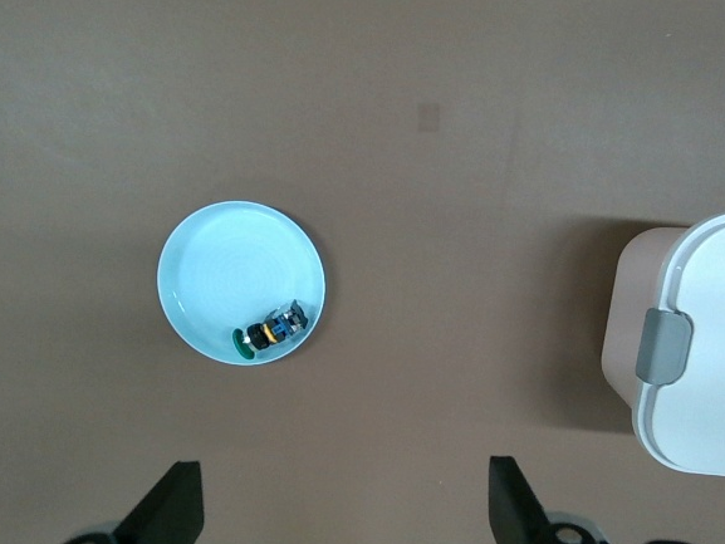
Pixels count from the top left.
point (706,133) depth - 51.1 centimeters
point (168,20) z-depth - 51.2 centimeters
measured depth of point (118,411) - 58.7 centimeters
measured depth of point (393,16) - 50.4 centimeters
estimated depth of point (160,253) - 55.4 centimeters
